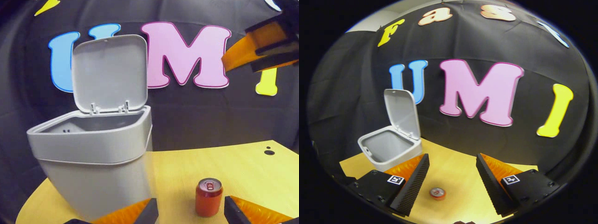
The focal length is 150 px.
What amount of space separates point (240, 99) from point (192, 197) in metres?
0.506

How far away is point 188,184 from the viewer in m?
0.426

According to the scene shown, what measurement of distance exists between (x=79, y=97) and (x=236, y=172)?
0.595 m

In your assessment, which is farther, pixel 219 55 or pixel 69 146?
pixel 219 55

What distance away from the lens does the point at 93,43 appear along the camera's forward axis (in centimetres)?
30.9

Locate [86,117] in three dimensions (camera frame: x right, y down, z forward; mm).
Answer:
(-165, 10, 358)

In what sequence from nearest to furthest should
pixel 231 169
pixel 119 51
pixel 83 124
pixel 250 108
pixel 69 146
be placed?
pixel 69 146 → pixel 119 51 → pixel 83 124 → pixel 231 169 → pixel 250 108

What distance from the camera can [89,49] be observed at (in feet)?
1.037

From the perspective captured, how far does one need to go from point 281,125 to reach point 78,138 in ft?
3.078

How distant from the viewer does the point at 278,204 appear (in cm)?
22.0

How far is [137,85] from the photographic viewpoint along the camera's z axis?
1.129 feet

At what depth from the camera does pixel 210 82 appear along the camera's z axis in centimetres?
55.2

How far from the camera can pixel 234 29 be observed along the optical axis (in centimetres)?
45.8

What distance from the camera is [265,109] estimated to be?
0.574 metres

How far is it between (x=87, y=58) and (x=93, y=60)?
1.8cm

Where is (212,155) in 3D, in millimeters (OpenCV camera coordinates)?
(282, 222, 599)

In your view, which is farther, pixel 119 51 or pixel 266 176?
pixel 266 176

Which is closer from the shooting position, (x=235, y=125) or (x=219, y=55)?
(x=219, y=55)

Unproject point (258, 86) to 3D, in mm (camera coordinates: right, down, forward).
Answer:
(483, -151, 537)

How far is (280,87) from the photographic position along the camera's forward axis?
1.708 ft

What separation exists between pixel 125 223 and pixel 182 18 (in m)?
0.656

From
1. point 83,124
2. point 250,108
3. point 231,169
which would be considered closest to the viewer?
point 83,124

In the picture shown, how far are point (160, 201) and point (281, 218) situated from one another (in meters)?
0.390
